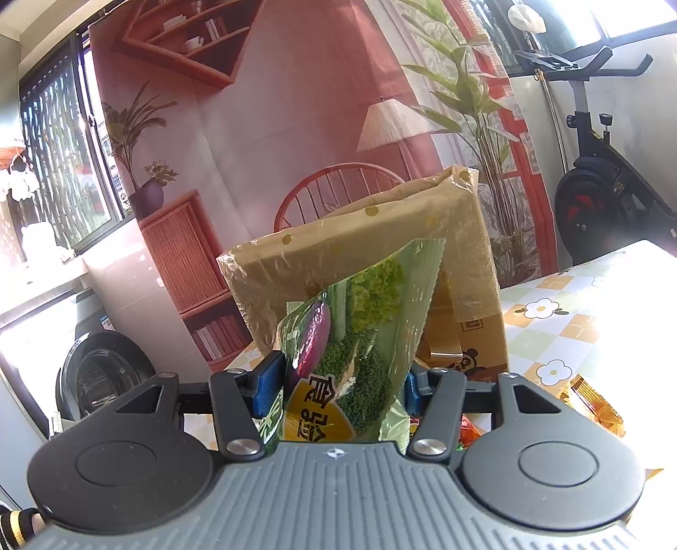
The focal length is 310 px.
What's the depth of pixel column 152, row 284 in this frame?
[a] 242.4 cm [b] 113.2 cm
b
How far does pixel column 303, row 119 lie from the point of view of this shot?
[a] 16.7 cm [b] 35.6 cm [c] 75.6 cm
c
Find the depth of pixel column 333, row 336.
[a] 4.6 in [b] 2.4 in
a
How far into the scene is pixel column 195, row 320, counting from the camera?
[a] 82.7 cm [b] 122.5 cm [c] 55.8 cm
a
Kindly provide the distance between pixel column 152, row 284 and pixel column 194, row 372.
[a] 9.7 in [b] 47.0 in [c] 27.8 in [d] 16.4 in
d
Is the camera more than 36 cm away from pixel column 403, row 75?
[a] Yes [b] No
a
